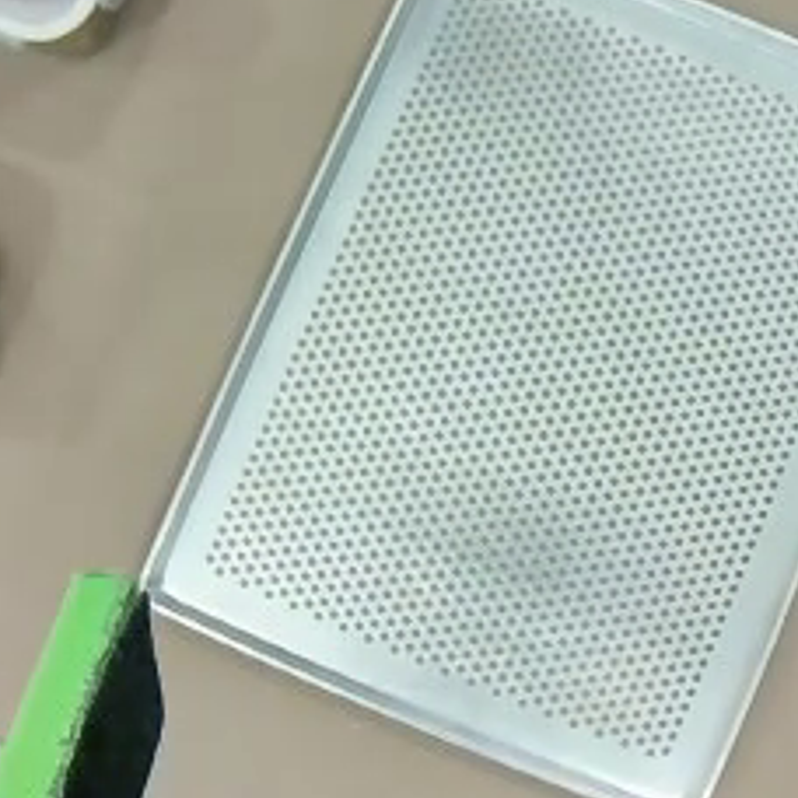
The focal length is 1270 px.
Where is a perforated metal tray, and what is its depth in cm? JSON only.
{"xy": [523, 449], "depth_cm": 63.6}
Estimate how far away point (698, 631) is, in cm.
61.8
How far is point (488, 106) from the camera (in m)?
0.67
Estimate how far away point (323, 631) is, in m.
0.62
